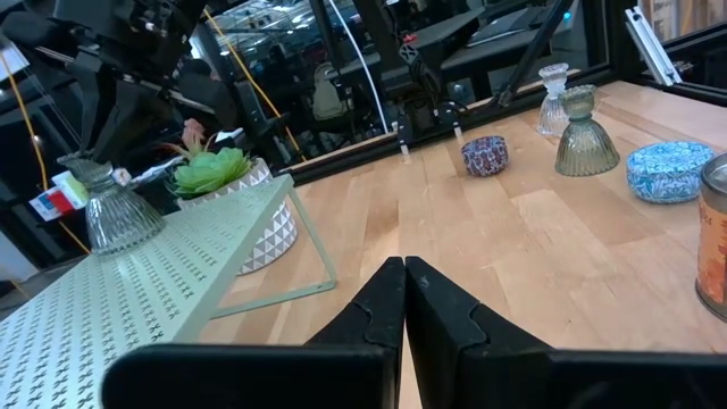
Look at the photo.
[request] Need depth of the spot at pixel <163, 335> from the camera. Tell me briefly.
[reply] Roughly 18.7 cm from the viewpoint.
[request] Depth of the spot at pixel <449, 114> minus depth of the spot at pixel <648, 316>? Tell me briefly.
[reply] Looks like 48.3 cm.
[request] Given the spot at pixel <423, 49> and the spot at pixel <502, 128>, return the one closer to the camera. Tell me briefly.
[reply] Looks like the spot at pixel <502, 128>.
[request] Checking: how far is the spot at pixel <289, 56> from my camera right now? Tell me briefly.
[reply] The depth is 285.6 cm.
